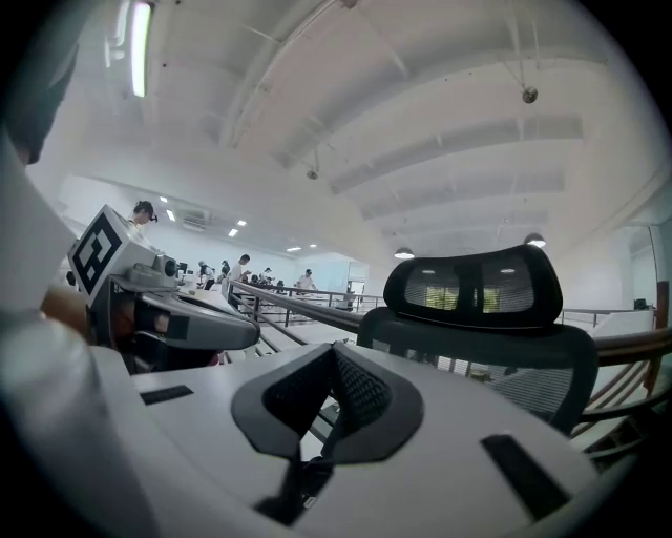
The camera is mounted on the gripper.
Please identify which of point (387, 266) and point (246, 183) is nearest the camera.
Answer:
point (246, 183)
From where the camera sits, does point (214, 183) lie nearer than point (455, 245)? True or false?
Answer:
True
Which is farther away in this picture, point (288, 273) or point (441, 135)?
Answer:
point (288, 273)
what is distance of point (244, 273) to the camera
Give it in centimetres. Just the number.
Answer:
314
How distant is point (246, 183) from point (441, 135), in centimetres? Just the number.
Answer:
369
